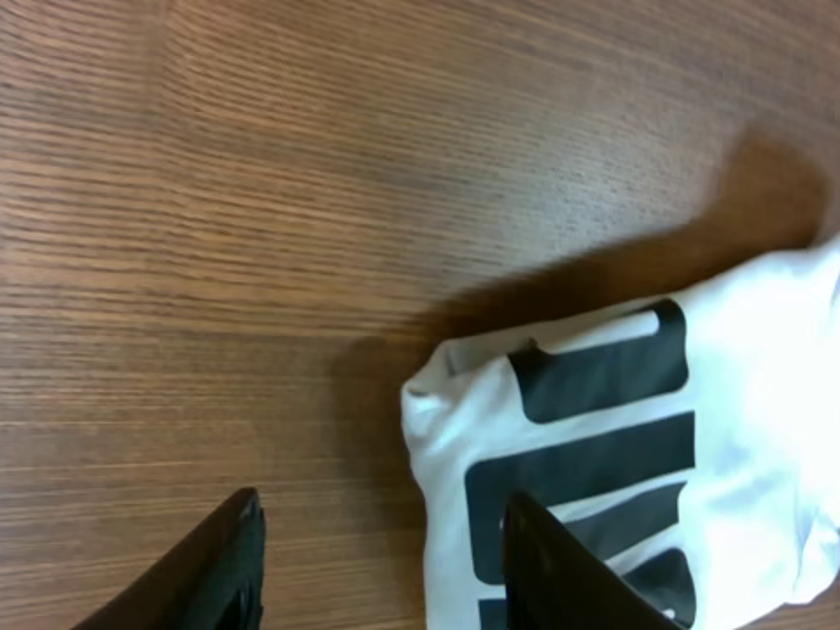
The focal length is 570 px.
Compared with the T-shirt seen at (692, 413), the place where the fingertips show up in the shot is lower.
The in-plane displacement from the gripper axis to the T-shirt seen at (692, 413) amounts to 11 centimeters to the right and 4 centimeters down.
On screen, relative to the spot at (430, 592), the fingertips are higher.
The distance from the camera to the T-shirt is 20 centimeters.
